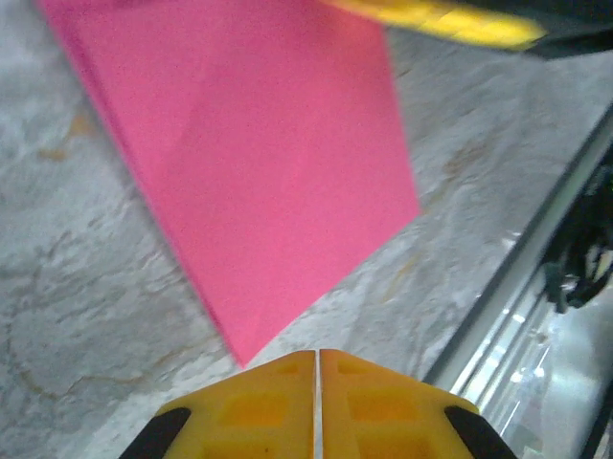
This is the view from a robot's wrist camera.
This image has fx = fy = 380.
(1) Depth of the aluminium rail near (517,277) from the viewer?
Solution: Depth: 25.2 cm.
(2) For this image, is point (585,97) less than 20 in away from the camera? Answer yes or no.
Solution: yes
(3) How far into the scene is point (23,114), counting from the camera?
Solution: It's about 7.0 cm away.
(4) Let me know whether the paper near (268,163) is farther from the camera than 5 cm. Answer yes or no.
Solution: yes
